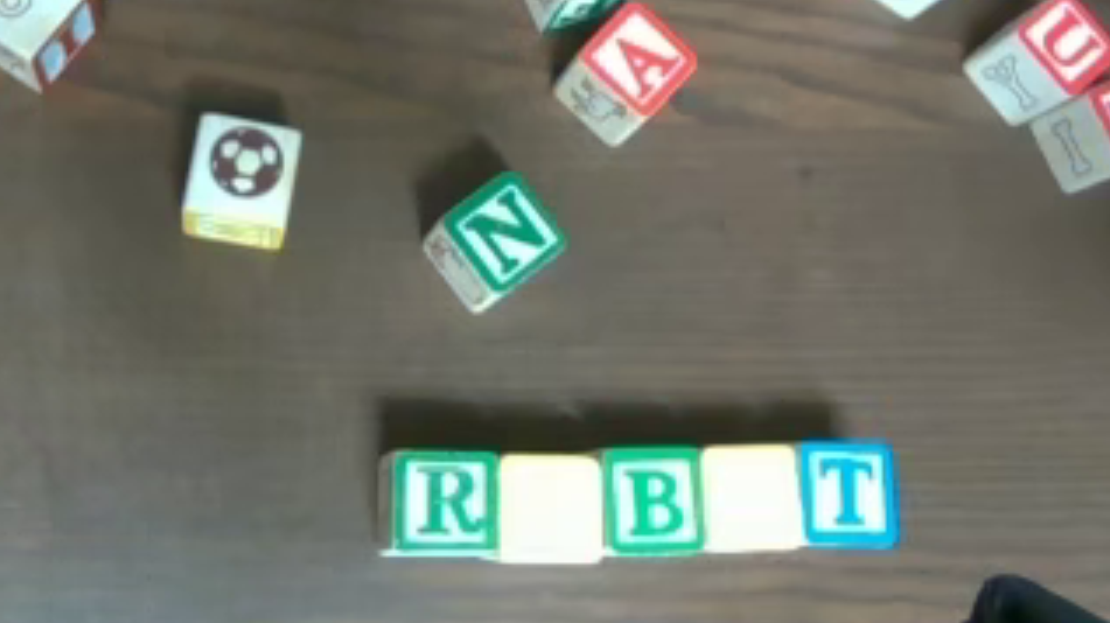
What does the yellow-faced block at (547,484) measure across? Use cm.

2.9

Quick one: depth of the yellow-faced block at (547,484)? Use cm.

32.2

